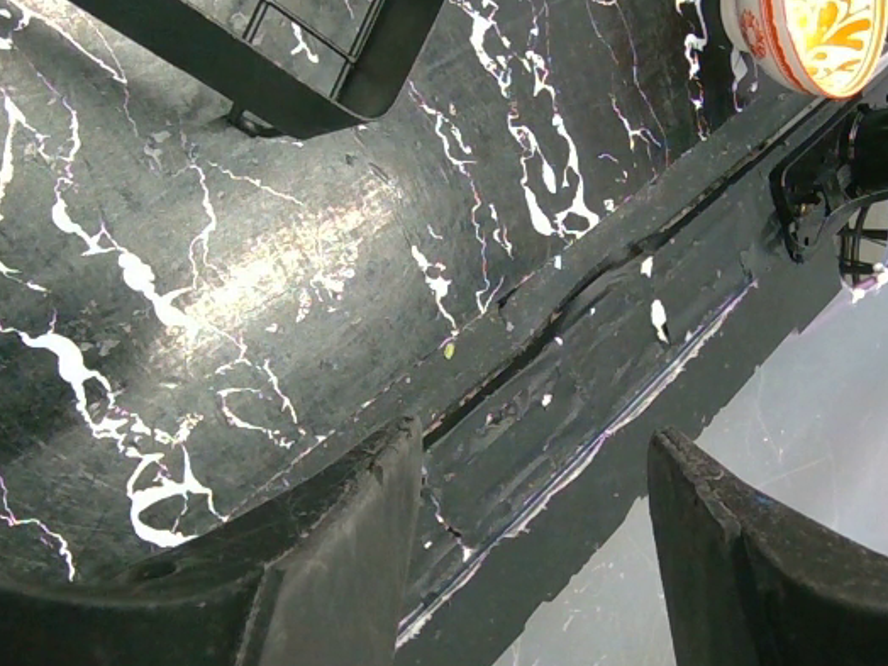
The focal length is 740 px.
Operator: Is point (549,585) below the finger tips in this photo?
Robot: yes
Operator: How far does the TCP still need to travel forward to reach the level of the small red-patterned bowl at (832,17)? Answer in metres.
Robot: 0.345
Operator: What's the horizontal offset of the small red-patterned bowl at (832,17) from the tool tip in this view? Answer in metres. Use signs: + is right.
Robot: 0.175
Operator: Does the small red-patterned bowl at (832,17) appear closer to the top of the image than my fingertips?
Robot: yes
